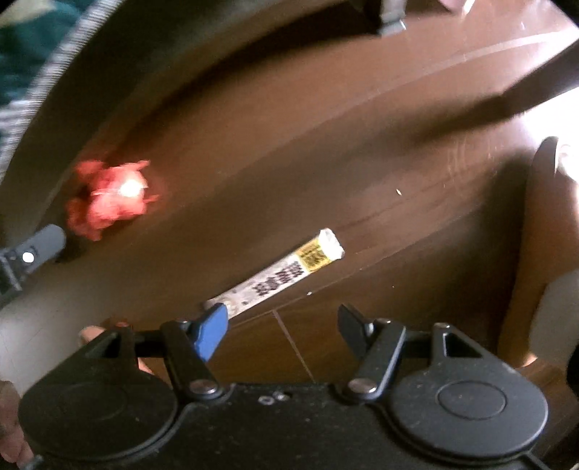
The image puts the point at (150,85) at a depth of 15.9 centimetres.
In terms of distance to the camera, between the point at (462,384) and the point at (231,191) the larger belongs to the point at (231,191).
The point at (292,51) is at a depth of 22.8 centimetres.
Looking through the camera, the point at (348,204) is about 23.7 centimetres away.
